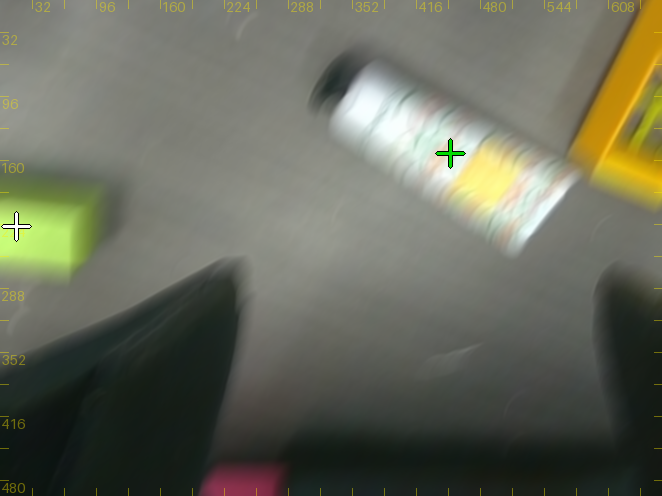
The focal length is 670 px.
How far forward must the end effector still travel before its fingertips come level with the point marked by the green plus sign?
I'd say 10.7 centimetres.
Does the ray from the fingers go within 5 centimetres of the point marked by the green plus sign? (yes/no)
no
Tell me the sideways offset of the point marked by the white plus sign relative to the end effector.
That's 15.1 centimetres to the left.
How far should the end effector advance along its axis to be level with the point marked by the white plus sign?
Approximately 7.0 centimetres.
